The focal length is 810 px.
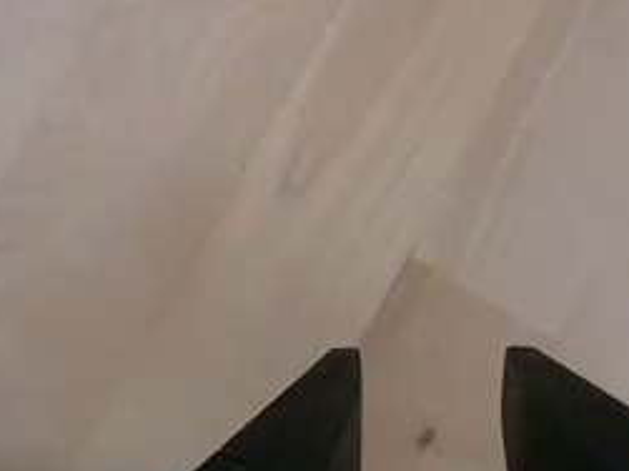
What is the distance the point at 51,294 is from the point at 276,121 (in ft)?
0.219

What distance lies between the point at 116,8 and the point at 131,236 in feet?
0.176

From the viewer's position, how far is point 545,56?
0.211 metres

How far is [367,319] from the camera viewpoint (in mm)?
204

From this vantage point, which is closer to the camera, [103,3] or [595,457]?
[595,457]

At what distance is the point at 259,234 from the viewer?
0.199 meters

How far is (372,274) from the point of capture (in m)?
0.204

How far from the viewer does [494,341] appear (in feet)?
0.690

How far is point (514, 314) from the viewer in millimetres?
211

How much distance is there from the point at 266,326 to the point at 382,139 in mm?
55

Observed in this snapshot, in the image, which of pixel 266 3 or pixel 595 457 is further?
pixel 266 3

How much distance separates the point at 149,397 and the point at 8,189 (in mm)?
58

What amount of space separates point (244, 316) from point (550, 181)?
0.286 ft

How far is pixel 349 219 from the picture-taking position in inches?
7.98

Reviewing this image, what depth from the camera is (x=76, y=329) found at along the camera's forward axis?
19.2 cm

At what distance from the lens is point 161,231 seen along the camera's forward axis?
0.195 metres

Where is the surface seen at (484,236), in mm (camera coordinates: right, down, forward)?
(44, 0, 209)

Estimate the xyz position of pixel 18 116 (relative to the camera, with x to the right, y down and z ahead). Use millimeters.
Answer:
(-67, -27, 189)

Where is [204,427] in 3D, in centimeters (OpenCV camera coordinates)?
(-2.6, 4.6, 19.8)

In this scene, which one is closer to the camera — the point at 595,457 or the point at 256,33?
the point at 595,457

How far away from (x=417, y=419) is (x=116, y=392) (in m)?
0.075

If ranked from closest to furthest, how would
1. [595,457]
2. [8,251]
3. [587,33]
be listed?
1. [595,457]
2. [8,251]
3. [587,33]

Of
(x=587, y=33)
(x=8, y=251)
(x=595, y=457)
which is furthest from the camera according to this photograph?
(x=587, y=33)
